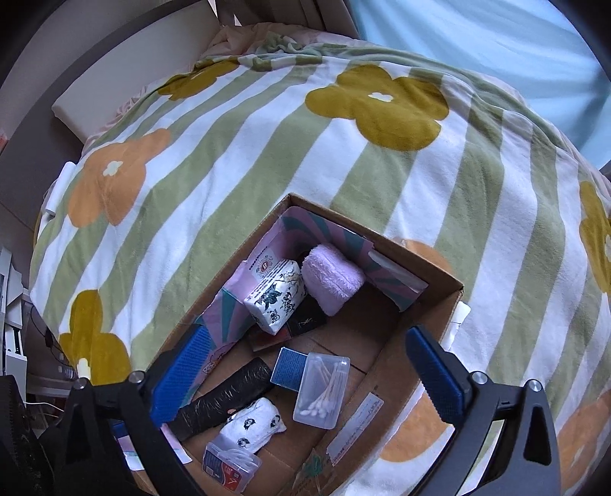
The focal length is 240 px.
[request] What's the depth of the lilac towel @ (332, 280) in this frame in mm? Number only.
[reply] 186
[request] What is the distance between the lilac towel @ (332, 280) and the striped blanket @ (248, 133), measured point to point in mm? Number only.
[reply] 285
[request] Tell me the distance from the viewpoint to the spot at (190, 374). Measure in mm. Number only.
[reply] 85
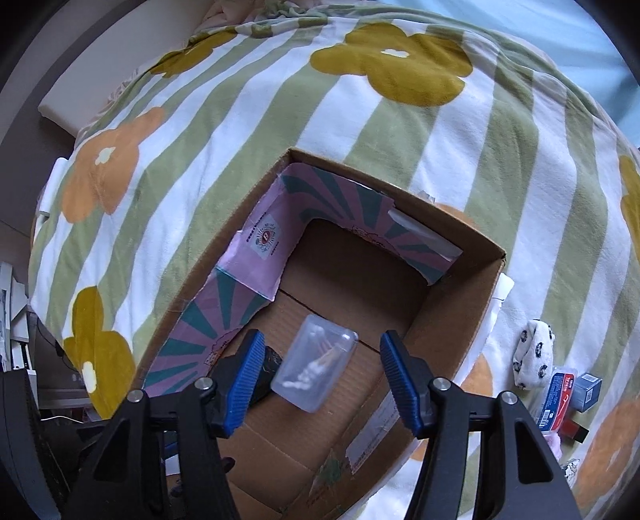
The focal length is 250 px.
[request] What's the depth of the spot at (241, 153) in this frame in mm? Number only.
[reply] 265
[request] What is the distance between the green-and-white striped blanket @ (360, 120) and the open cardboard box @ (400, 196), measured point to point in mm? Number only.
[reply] 160
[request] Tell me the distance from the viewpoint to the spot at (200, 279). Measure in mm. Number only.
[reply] 146
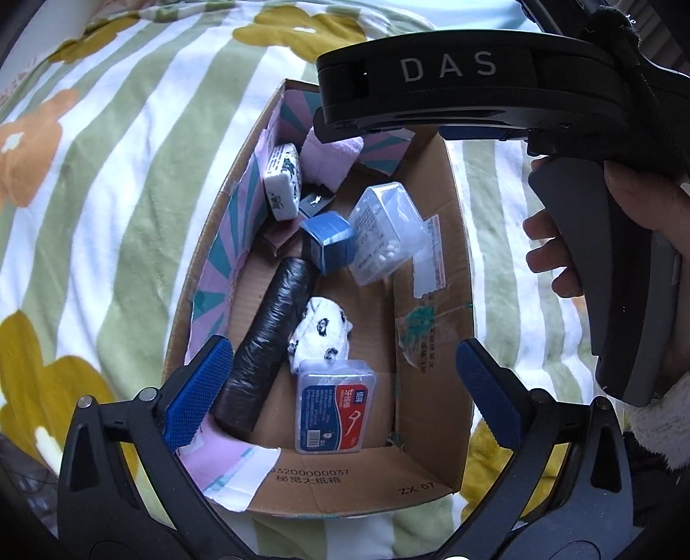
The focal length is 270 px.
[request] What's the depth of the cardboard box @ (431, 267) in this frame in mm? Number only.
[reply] 200
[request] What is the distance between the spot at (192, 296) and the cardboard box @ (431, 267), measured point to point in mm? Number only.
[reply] 167
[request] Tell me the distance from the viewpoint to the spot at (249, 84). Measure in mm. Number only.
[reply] 272
